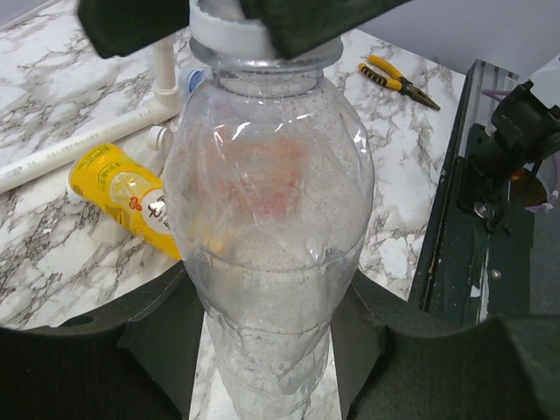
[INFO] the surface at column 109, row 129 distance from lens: 0.427 m.
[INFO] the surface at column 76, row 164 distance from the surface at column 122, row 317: 0.334 m.
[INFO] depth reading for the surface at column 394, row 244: 0.442 m.
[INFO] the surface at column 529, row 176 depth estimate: 0.553 m.
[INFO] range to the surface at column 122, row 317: 0.078 m.
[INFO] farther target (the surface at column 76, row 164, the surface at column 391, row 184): The surface at column 391, row 184.
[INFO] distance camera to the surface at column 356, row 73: 0.619 m.
